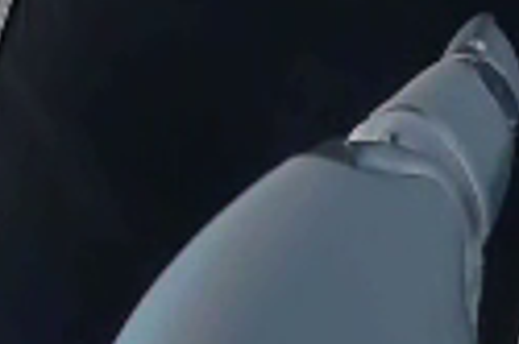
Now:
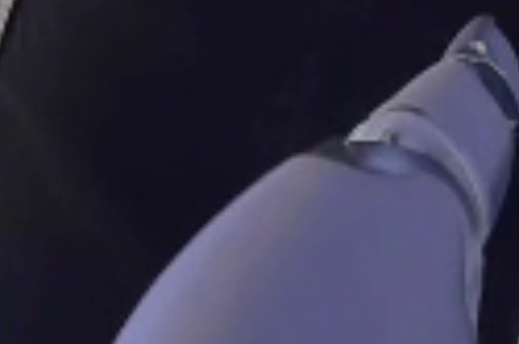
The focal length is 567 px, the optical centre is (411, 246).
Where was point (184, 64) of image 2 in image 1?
[188, 50]
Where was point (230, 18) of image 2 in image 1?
[234, 6]
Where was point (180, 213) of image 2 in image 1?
[184, 199]
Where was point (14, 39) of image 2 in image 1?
[17, 25]
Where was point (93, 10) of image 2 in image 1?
out of view
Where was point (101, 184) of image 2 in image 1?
[105, 169]
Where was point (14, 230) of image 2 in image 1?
[18, 214]
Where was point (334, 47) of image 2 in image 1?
[337, 36]
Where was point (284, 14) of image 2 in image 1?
[287, 2]
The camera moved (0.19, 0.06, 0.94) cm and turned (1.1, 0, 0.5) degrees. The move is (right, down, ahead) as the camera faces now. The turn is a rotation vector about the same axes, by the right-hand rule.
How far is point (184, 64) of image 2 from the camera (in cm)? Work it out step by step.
In image 1: (188, 50)
Lens distortion: too large to triangulate
Depth by eye ≈ 91.5 cm
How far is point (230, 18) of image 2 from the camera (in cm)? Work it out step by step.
In image 1: (234, 6)
Lens distortion: too large to triangulate
Depth by eye ≈ 90.9 cm
